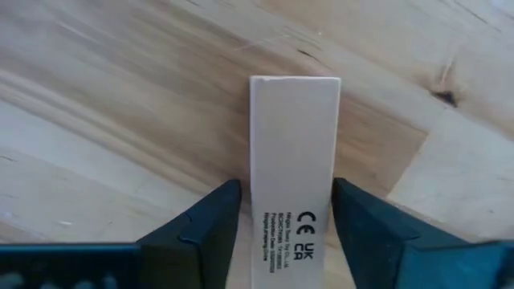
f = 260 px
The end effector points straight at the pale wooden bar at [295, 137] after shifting 0 inches right and 1 inch up.
